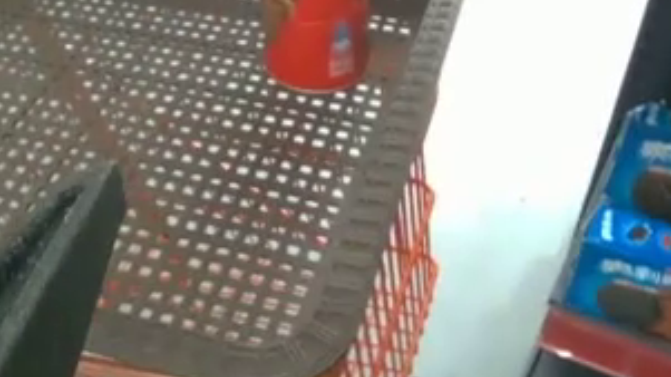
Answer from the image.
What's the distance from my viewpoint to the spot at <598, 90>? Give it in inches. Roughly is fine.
Approx. 66 in

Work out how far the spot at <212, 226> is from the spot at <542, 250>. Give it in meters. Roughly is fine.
Approx. 1.11 m

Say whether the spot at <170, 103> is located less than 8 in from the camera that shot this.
No

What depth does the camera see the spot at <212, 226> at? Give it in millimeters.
Approx. 372 mm

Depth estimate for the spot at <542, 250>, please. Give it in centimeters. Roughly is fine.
Approx. 138 cm

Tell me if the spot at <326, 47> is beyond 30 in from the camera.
No

